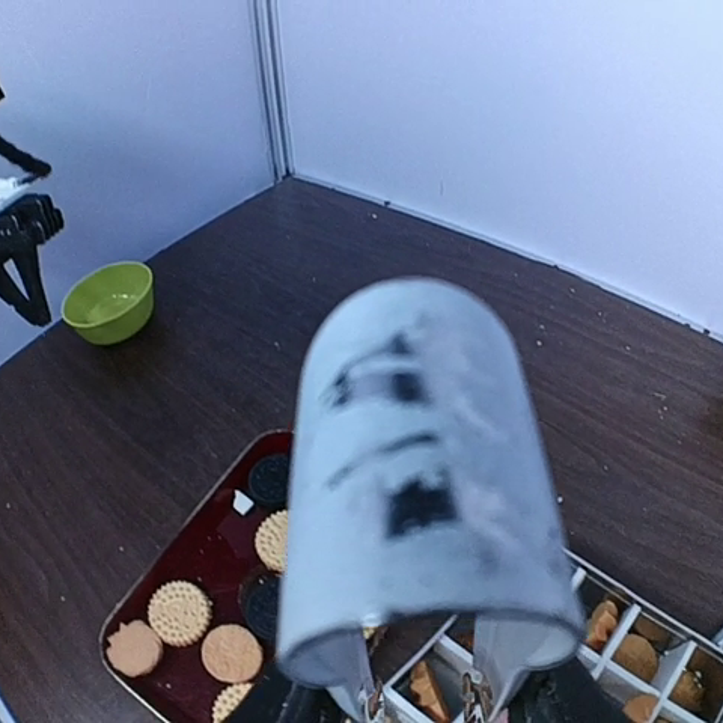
> Looking at the image, is the dark red tray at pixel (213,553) situated on the gripper's left or right?
A) right
B) left
B) left
> Tell me the distance from the camera to the dark red tray.
A) 63.6 cm
B) 34.3 cm
B) 34.3 cm
> Say the move that gets the fingers lined up with the white divided box at pixel (443,654).
A) right 1.4 cm; down 17.8 cm
B) right 1.4 cm; up 17.8 cm
A) right 1.4 cm; down 17.8 cm
> Suppose you drive the end effector forward by 30 cm. Would you still come up short of the white divided box at pixel (443,654)?
A) No
B) Yes
A) No
